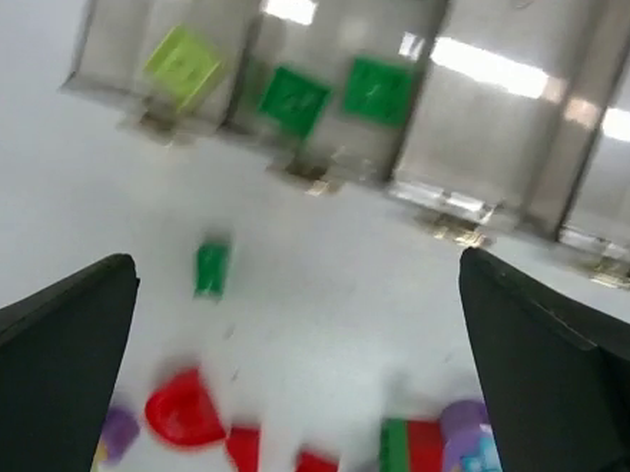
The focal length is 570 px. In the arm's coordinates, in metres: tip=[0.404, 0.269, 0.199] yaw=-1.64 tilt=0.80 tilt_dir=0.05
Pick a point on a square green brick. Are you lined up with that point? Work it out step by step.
Square green brick: at (295, 99)
Going straight down, the gripper lands at: (345, 199)
Gap right in the picture: about -0.023 m
Gap up in the picture: about 0.055 m
Picture right, in the arm's axes = (cos(yaw), sin(yaw)) = (cos(-1.64), sin(-1.64)) = (-0.069, -0.998)
Picture up, in the arm's axes = (-sin(yaw), cos(yaw)) = (0.998, -0.069)
Move = gap right * picture right + gap up * picture up = -0.023 * (-0.069, -0.998) + 0.055 * (0.998, -0.069) = (0.056, 0.019) m
Goal = tip + move = (0.404, 0.269) + (0.056, 0.019) = (0.460, 0.288) m
Length of the move = sqrt(0.056^2 + 0.019^2) = 0.059 m
Lined up (within 0.02 m)? 0.059 >= 0.02, so no
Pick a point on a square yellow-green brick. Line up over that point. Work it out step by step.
Square yellow-green brick: at (185, 65)
Going straight down, the gripper lands at: (345, 199)
Gap right in the picture: about -0.082 m
Gap up in the picture: about 0.074 m
Picture right, in the arm's axes = (cos(yaw), sin(yaw)) = (cos(-1.64), sin(-1.64)) = (-0.069, -0.998)
Picture up, in the arm's axes = (-sin(yaw), cos(yaw)) = (0.998, -0.069)
Move = gap right * picture right + gap up * picture up = -0.082 * (-0.069, -0.998) + 0.074 * (0.998, -0.069) = (0.080, 0.077) m
Goal = tip + move = (0.404, 0.269) + (0.080, 0.077) = (0.484, 0.346) m
Length of the move = sqrt(0.080^2 + 0.077^2) = 0.111 m
Lined up already (within 0.02 m)? 0.111 >= 0.02, so no
